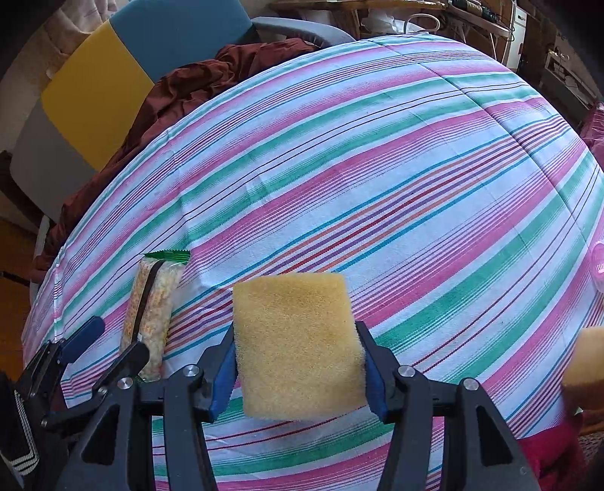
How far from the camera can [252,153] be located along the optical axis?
189 millimetres

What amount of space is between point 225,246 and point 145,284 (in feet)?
0.237

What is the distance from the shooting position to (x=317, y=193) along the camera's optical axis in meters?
0.160

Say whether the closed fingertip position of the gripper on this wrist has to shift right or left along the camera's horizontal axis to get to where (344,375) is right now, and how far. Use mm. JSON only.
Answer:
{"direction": "right", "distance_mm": 18}

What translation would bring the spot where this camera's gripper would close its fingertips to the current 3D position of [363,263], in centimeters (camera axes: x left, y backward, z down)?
(-3.9, -0.8, -3.7)

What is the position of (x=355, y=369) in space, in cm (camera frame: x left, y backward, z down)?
(-2.4, -8.6, 4.4)

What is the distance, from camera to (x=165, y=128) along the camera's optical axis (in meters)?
0.295

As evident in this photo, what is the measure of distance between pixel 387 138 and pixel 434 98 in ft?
0.307

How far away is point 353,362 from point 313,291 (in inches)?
1.38

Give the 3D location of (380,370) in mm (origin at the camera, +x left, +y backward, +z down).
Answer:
(-31, -76, 40)

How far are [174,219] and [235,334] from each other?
0.482 feet

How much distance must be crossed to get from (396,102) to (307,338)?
0.726ft

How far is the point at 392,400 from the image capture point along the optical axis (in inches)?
2.53

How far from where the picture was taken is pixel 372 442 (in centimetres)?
10.0

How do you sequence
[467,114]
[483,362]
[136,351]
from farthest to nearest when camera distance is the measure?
[467,114] > [136,351] > [483,362]

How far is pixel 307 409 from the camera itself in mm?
83

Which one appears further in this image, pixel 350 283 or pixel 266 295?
pixel 350 283

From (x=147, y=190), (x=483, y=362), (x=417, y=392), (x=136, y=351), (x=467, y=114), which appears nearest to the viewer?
(x=417, y=392)

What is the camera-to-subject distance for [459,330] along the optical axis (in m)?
0.107

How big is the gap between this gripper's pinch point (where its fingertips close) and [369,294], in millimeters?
45

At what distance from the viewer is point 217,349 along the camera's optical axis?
0.293 feet

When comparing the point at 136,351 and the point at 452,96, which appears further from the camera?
the point at 452,96

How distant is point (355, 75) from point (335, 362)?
0.282 meters

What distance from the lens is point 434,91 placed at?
0.163m

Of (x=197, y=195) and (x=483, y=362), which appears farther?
(x=197, y=195)

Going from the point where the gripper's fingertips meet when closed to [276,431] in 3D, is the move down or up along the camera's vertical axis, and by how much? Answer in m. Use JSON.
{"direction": "down", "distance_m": 0.068}

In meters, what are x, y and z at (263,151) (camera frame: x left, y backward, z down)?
(0.030, -0.186, -0.099)
